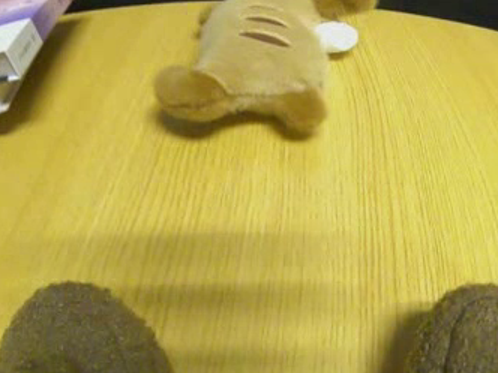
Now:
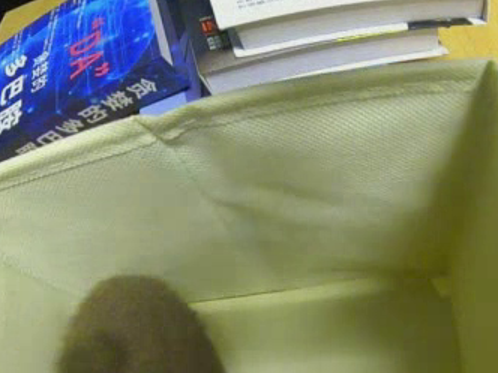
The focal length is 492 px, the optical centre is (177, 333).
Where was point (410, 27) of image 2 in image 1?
out of view
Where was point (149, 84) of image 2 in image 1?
out of view
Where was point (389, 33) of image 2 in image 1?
out of view
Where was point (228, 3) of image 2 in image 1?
out of view
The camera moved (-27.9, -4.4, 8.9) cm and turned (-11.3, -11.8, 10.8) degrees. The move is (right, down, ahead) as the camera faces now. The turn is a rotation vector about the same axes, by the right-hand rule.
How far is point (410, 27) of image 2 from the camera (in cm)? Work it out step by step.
Same point in image 1: out of view, so can't triangulate
Depth by eye ≈ 20.6 cm
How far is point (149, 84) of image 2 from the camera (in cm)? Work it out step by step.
Same point in image 1: out of view, so can't triangulate
Depth by eye ≈ 27.6 cm
